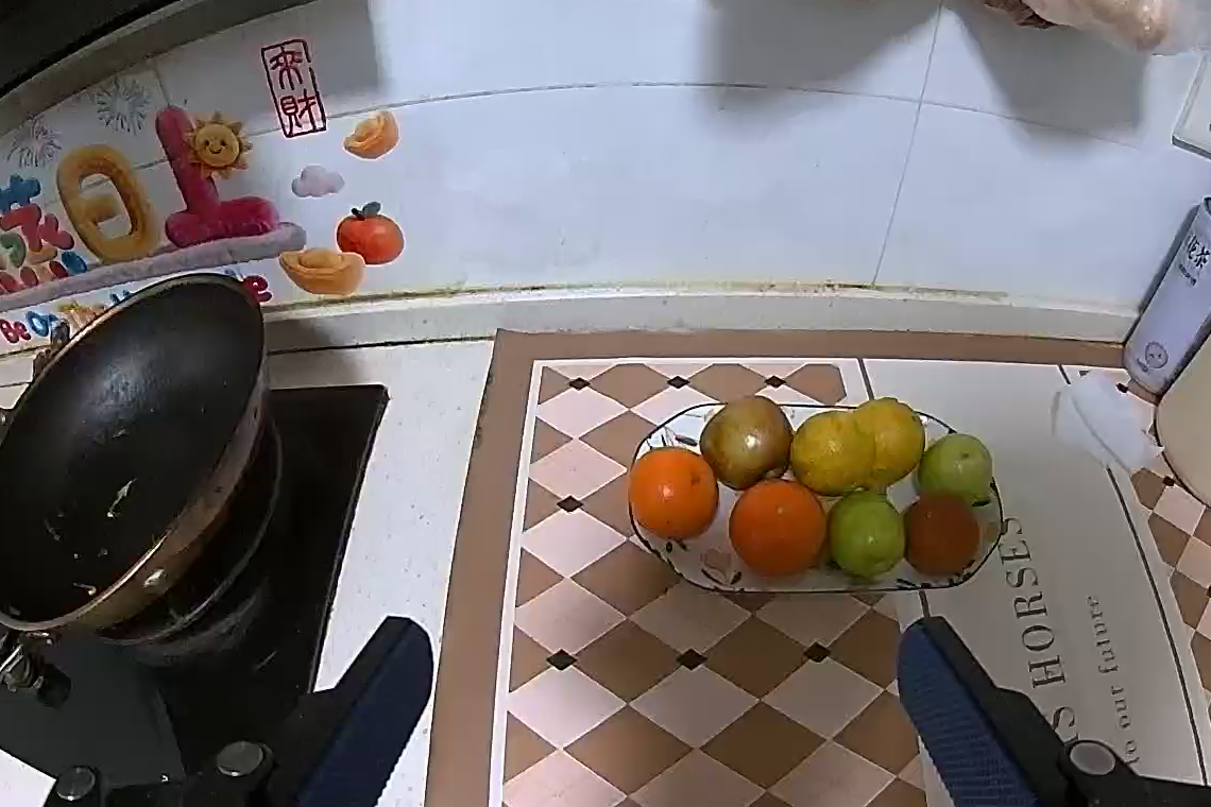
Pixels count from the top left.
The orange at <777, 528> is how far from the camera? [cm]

40.4 cm

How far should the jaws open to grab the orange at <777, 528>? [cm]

6.2 cm

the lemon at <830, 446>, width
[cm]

5.4 cm

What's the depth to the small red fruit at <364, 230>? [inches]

19.6 in

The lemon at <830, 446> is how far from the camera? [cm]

40.9 cm

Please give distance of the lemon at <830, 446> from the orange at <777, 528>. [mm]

63 mm

